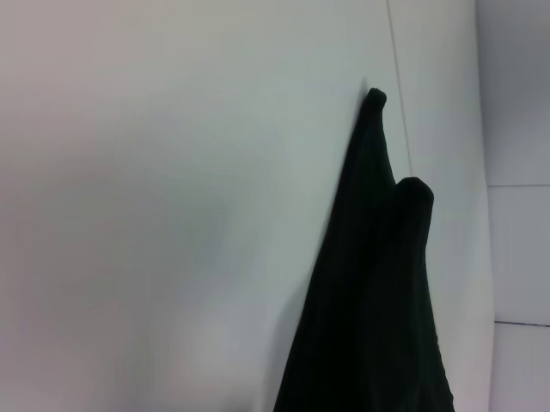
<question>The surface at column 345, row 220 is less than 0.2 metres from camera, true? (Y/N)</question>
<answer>N</answer>
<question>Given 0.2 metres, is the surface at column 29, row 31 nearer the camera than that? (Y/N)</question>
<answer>Y</answer>
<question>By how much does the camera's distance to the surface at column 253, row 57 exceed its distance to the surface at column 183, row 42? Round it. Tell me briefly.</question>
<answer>The gap is 0.04 metres.</answer>
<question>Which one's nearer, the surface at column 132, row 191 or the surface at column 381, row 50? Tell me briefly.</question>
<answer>The surface at column 132, row 191.</answer>
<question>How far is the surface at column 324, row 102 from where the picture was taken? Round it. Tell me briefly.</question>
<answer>It's 0.25 metres away.</answer>
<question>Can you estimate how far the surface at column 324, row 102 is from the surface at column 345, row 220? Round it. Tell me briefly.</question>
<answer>They're about 0.06 metres apart.</answer>
